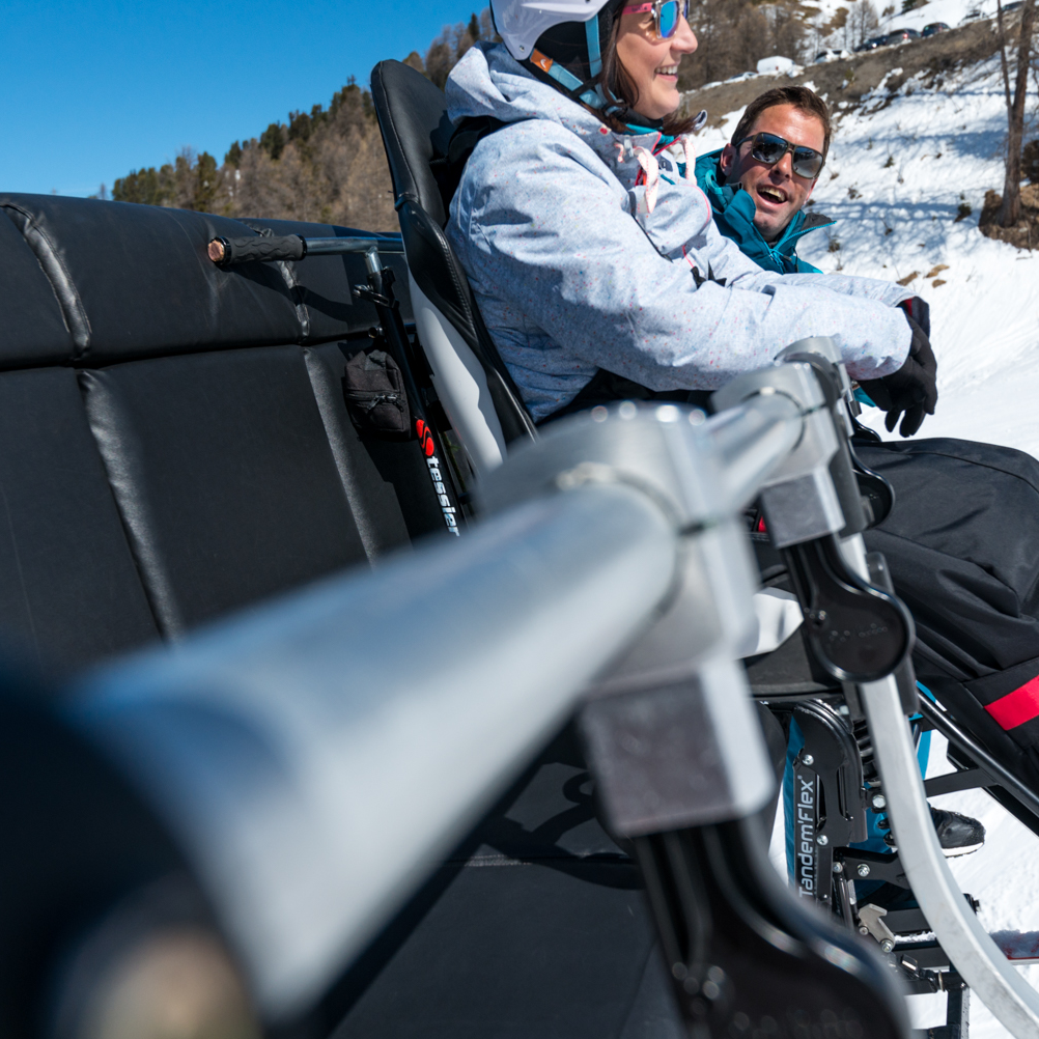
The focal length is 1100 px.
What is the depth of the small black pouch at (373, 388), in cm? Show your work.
Opposite edges: (367, 350), (386, 440)
Physical span: about 23.8 cm
Span in the image = sqrt((386 - 367)^2 + (440 - 350)^2) = 92 px
Depth = focal length * physical span / span in the image = 1100 * 23.8 / 92 = 284.6 cm
